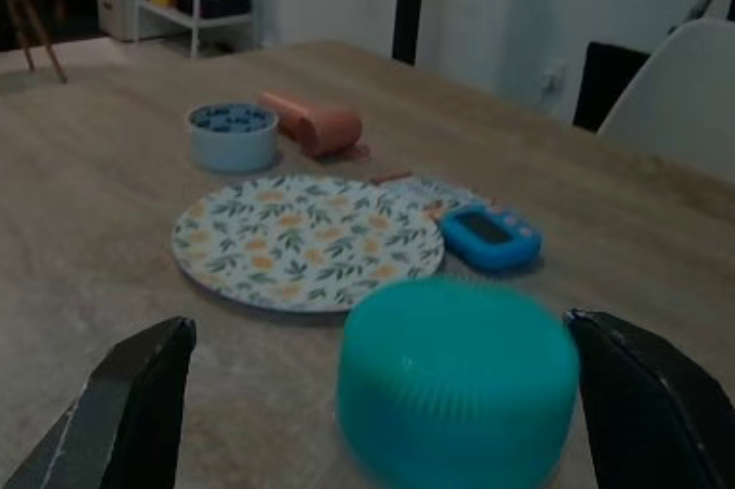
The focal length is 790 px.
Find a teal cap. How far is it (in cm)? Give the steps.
Pixel: (455, 387)
Endpoints: (339, 375), (573, 414)
Size in pixels = sqrt((573 - 339)^2 + (414 - 375)^2) = 237 px
Actual size: about 2.9 cm
Distance = focal length * actual size / size in pixels = 790 * 2.9 / 237 = 9.7 cm
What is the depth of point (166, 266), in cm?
51.8
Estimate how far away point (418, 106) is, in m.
0.83
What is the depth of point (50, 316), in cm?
46.3
